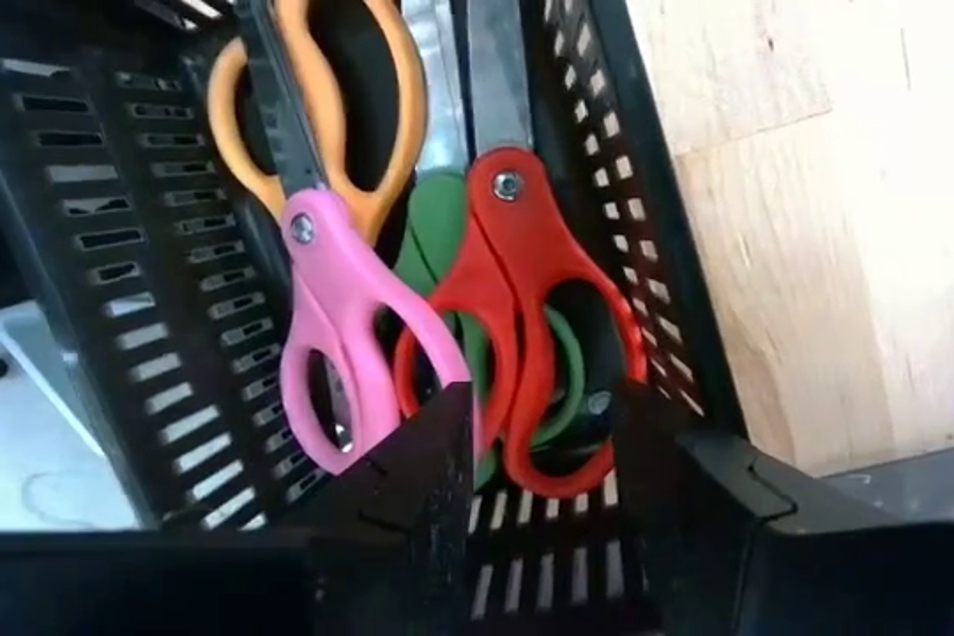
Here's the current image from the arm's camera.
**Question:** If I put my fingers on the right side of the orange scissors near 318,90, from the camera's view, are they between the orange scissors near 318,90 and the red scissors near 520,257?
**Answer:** Yes

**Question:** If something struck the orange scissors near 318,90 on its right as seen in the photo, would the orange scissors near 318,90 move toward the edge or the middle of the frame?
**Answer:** The edge

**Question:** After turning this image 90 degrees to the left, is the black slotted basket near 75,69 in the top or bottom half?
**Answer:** Bottom

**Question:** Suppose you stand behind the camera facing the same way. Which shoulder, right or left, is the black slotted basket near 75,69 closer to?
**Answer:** Left

